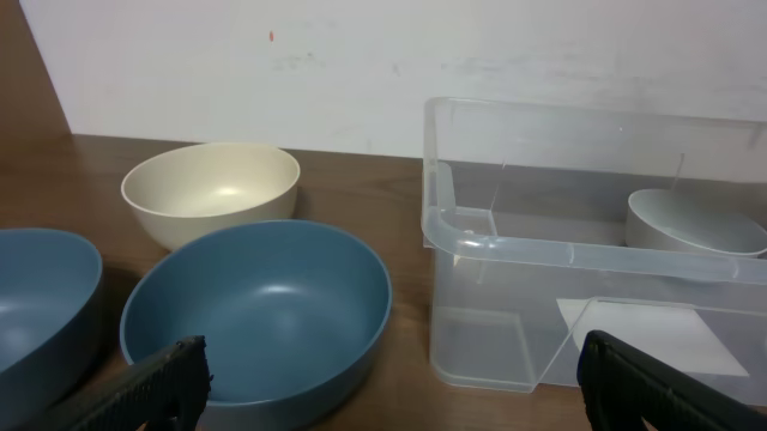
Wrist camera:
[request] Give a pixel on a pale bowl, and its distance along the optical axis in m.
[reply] (694, 222), 0.382 m
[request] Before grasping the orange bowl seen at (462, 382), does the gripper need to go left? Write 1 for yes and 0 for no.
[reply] not in the image
